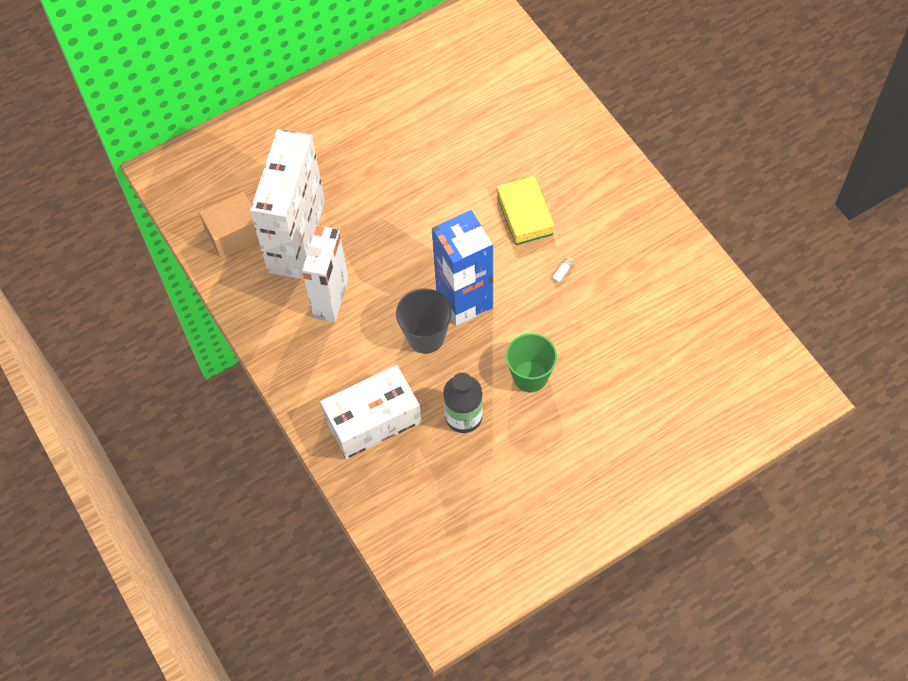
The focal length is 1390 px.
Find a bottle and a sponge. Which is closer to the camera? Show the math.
Bottle: at (462, 403), depth ≈ 210.7 cm
Sponge: at (525, 210), depth ≈ 233.7 cm
Compare the depths: 210.7 < 233.7
Answer: bottle
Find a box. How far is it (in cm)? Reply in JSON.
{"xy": [288, 203], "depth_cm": 215.9}
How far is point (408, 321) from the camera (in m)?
2.25
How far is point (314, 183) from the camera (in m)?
2.29
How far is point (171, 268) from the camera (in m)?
2.78
